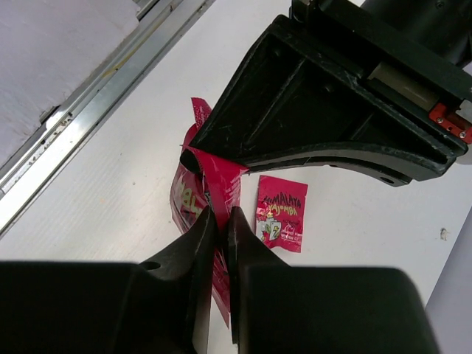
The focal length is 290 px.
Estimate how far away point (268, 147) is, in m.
0.141
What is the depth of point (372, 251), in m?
0.533
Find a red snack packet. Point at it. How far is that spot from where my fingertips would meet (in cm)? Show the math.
Where the fingertips would meet: at (224, 213), depth ≈ 14.9 cm
Red snack packet: at (281, 199), depth ≈ 43.6 cm
Forward = object depth − fingertip depth = 43.6 − 14.9 = 28.7 cm
Right of the fingertips ≈ 7.4 cm
Down from the fingertips ≈ 1.1 cm
Straight-line distance = √(forward² + right² + down²) = √(28.7² + 7.4² + 1.1²) = 29.7 cm
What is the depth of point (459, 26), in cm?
12.5
